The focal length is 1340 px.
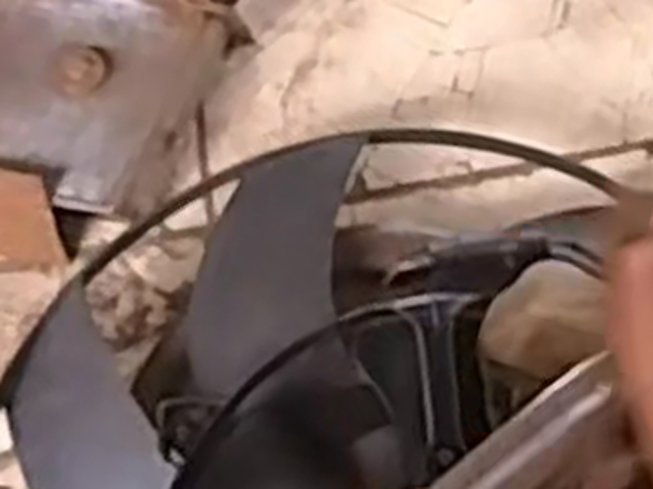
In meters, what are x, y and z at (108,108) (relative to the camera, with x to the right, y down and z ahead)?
(-0.125, -0.080, 0.814)

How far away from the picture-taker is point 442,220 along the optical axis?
2.772ft

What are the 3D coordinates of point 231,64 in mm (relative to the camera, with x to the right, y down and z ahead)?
(-59, -116, 883)

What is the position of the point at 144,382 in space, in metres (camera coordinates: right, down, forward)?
(-0.098, 0.076, 0.786)

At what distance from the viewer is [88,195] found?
81.6 centimetres

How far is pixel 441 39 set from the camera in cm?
87.7

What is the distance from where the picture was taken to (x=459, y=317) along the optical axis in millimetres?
683

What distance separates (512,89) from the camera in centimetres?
86.3

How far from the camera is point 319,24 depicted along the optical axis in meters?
0.889

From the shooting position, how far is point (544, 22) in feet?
2.858

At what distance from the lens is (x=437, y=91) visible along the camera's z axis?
868 millimetres

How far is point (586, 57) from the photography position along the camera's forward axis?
0.862 m
